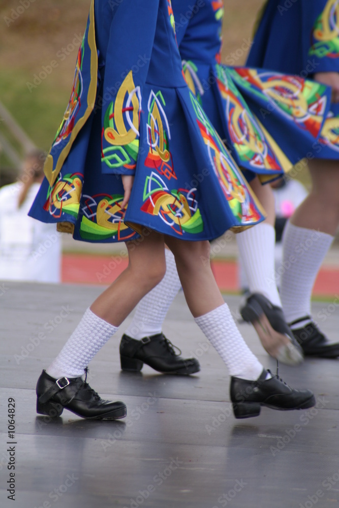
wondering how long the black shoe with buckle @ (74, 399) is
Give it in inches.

8.1

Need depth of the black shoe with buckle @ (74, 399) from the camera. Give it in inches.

83.8

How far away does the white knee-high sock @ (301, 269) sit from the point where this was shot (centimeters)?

285.8

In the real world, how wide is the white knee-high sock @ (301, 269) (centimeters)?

10.6

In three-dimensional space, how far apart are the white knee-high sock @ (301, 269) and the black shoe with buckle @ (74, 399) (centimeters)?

98.9

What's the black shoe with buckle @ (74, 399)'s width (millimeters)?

100

